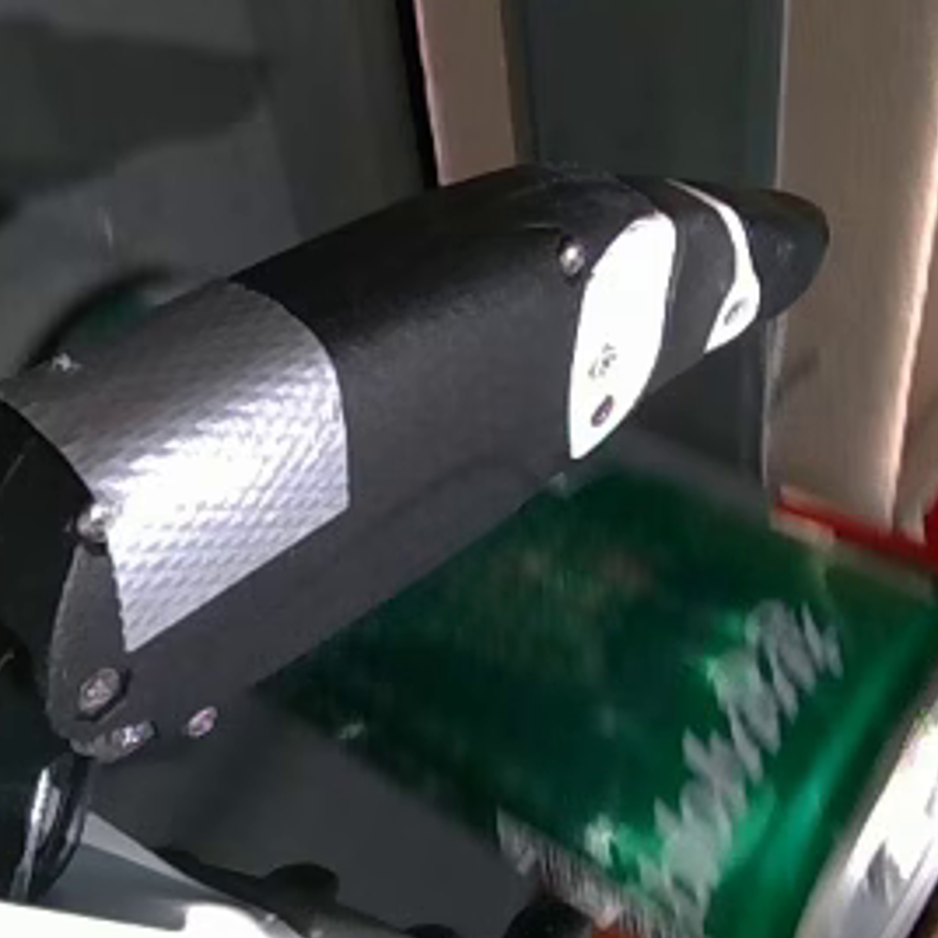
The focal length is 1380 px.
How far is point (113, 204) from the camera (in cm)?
20.6
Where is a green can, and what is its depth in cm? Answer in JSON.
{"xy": [722, 722], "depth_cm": 14.6}
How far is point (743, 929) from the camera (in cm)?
14.2
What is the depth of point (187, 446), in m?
0.096
